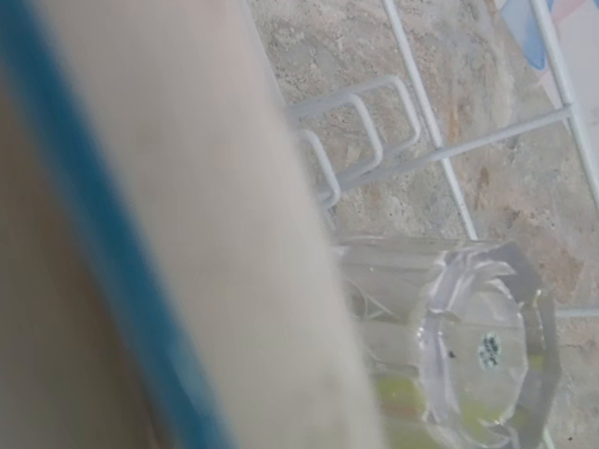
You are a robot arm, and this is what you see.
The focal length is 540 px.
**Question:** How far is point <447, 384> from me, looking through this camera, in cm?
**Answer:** 17.6

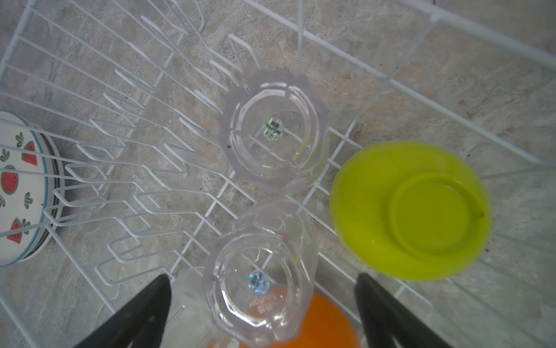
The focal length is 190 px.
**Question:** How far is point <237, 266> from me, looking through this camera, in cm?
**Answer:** 12.1

